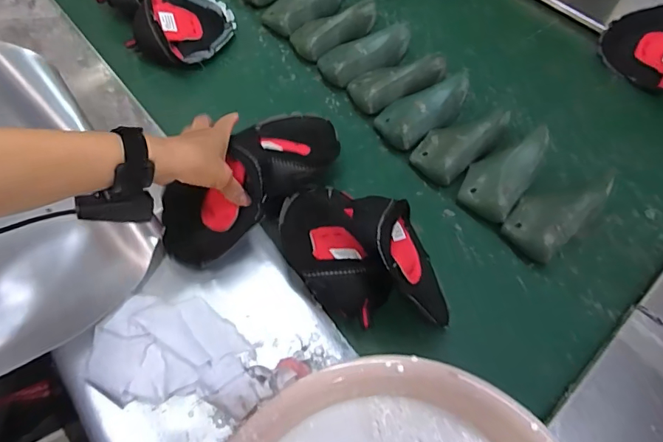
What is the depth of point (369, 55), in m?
0.766
